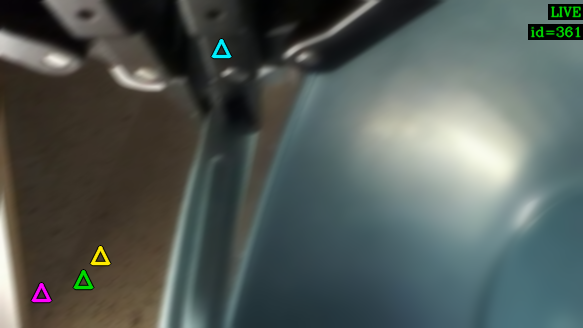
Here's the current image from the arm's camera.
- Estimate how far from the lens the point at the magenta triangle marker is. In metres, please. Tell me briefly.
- It's roughly 0.532 meters from the lens.
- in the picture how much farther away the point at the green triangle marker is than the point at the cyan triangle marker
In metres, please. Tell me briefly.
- Around 0.436 meters, I think.
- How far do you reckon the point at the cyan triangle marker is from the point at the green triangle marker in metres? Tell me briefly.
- roughly 0.496 meters
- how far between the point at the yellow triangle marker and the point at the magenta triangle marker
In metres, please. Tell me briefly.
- Best guess: 0.066 meters.
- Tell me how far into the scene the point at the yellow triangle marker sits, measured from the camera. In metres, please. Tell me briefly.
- It's roughly 0.578 meters from the lens.
